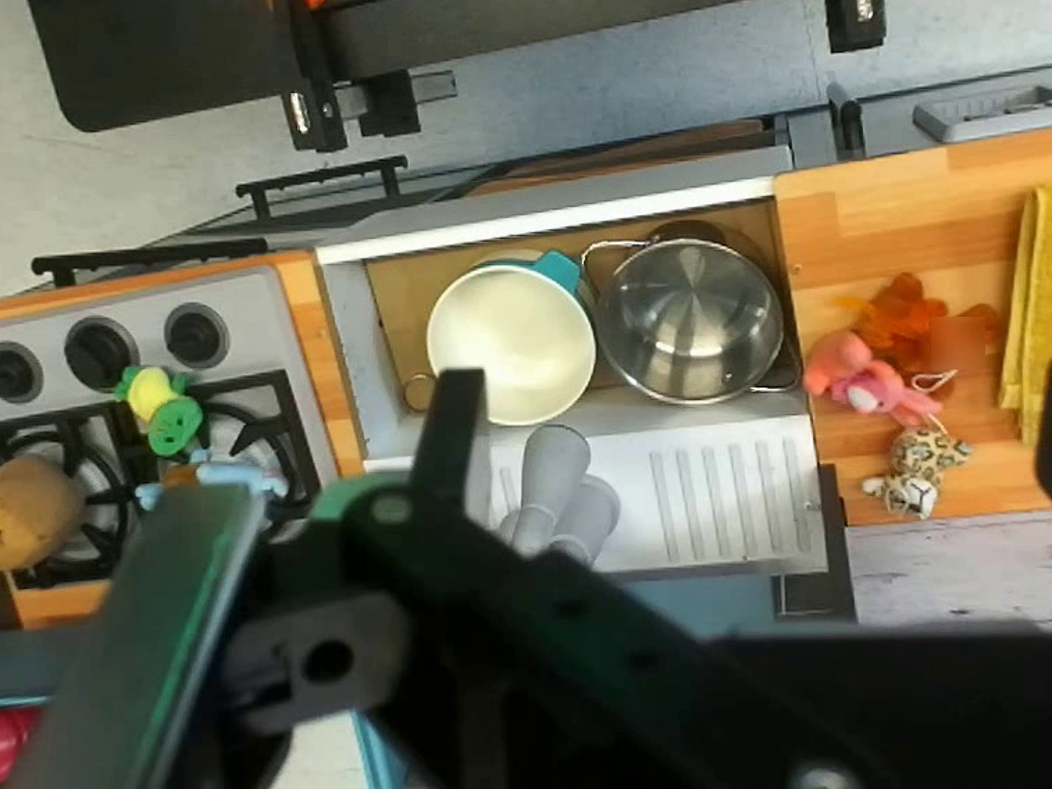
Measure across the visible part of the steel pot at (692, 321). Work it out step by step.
Physical size ~ 12.2 cm
Opposite edges: (677, 239), (702, 403)
Size in pixels = sqrt((702 - 677)**2 + (403 - 239)**2) = 166 px
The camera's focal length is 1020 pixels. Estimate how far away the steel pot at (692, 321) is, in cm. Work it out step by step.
Depth = focal length * physical size / size in pixels = 1020 * 12.2 / 166 = 75.0 cm
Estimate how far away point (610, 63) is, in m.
1.226
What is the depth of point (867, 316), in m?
0.648
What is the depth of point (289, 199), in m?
1.185
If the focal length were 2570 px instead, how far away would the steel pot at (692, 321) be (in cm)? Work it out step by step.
Depth = focal length * physical size / size in pixels = 2570 * 12.2 / 166 = 188.9 cm
